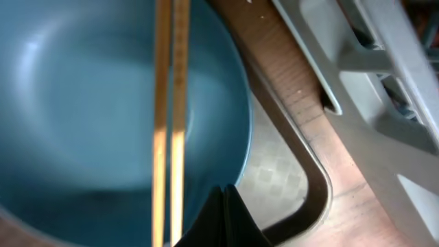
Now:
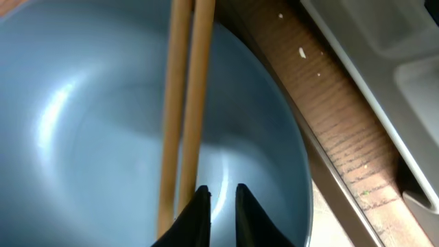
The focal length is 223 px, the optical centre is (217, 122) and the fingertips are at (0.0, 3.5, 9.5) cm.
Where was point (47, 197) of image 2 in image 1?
[35, 142]
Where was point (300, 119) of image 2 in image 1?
[248, 58]
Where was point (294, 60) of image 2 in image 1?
[242, 5]
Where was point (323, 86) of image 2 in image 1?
[266, 26]
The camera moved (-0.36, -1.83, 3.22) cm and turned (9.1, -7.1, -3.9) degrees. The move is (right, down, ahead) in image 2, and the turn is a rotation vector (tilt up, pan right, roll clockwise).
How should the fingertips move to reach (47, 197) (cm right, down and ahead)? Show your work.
In image 1: (35, 142)
Lens distortion: small
Without the rotation = (35, 142) rotated by (-9.1, 7.1, 3.9) degrees = (72, 164)
Shift in y = 164 - 197 = -33 px
Pixels from centre = 164 - 122 = 42 px
Depth = (focal length * move down - pixels from centre * move ahead) / shift = (223 * (-1.83) - 42 * 3.22) / (-33) = (-408.09 - 135.24) / (-33) = -543.33 / (-33) = 16.5 cm
Right of the camera = (x - centre x) * depth / focal length = (47 - 217) * 16.5 / 223 = -12.6 cm
Down from the camera = (y - centre y) * depth / focal length = (197 - 122) * 16.5 / 223 = 5.5 cm
Offset = (right, down, depth) - fingertips = (-12.6, 5.5, 16.5) - (0.0, 3.5, 9.5) = (-12.6, 2.0, 7.0) cm
Between the fingers? no
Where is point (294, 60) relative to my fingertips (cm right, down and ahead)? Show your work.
In image 1: (242, 5)
Lens distortion: small
Without the rotation = (242, 5) rotated by (-9.1, 7.1, 3.9) degrees = (274, 48)
Shift in x = 274 - 294 = -20 px
Pixels from centre = 274 - 217 = 57 px
Depth = (focal length * move right - pixels from centre * move ahead) / shift = (223 * (-0.36) - 57 * 3.22) / (-20) = (-80.28 - 183.54) / (-20) = -263.82 / (-20) = 13.2 cm
Right of the camera = (x - centre x) * depth / focal length = (294 - 217) * 13.2 / 223 = 4.6 cm
Down from the camera = (y - centre y) * depth / focal length = (60 - 122) * 13.2 / 223 = -3.7 cm
Offset = (right, down, depth) - fingertips = (4.6, -3.7, 13.2) - (0.0, 3.5, 9.5) = (4.6, -7.2, 3.7) cm
Between the fingers? no
